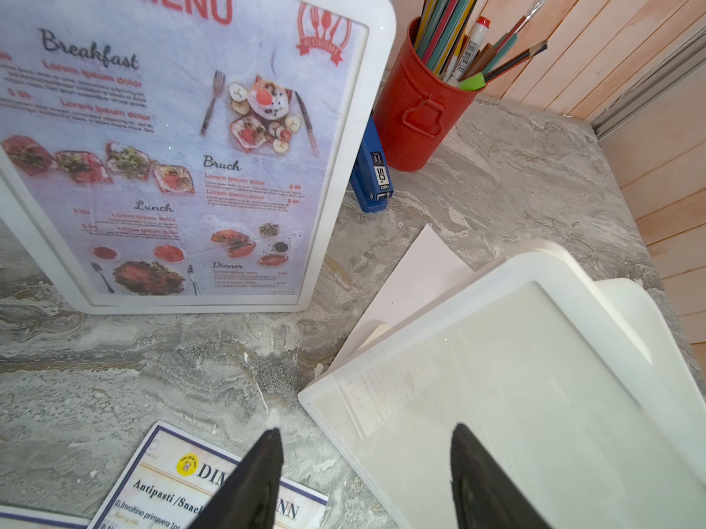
(1) I want to know how far the surface at 107,430 is from the camera. Report lengths in mm. Use a full sentence.
Solution: The picture puts the surface at 107,430 at a depth of 205mm.
(2) How much extra distance from the camera does the surface at 375,149 have compared with the surface at 19,421? Report lengths in mm. Use a full sentence.
Solution: The surface at 375,149 is more remote from the camera than the surface at 19,421 by 118mm.
(3) Is the surface at 279,236 nearer the camera than the surface at 701,391 is? Yes or no?
Solution: Yes
(4) From where this photo was taken, how far away is the surface at 466,126? Report lengths in mm. Tell me briefly.
Solution: The camera is separated from the surface at 466,126 by 448mm.
(5) In the actual world, the surface at 107,430 is how far from the surface at 583,20? Report lengths in mm. Use a full sentence.
Solution: Taking depth into account, the surface at 107,430 and the surface at 583,20 are 715mm apart.
(6) Work out how far the surface at 583,20 is from the camera's viewpoint. Report lengths in mm. Tell me briefly.
Solution: The scene depth at the surface at 583,20 is 434mm.
(7) Please estimate how far the surface at 466,126 lies from the surface at 375,149. Report lengths in mm. Use a full sentence.
Solution: The vector from the surface at 466,126 to the surface at 375,149 has a length of 218mm.
